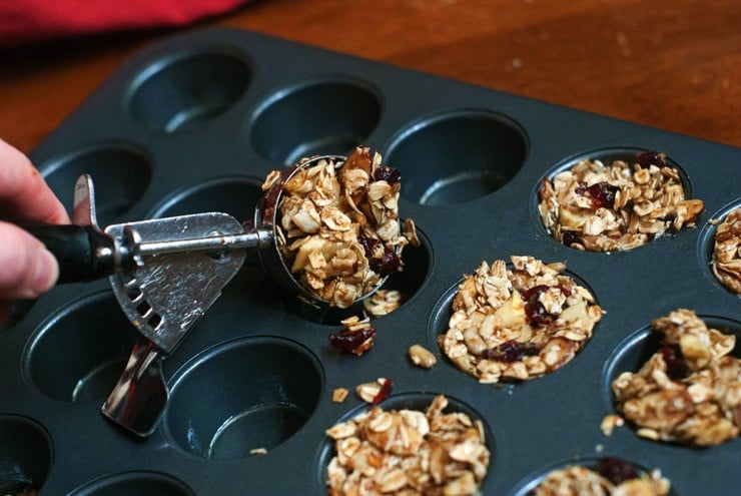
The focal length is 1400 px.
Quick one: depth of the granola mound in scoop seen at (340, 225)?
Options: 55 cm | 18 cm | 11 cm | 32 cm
55 cm
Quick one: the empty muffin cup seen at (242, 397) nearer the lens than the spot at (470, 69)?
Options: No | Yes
Yes
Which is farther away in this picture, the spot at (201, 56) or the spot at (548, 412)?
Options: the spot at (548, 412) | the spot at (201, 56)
the spot at (201, 56)
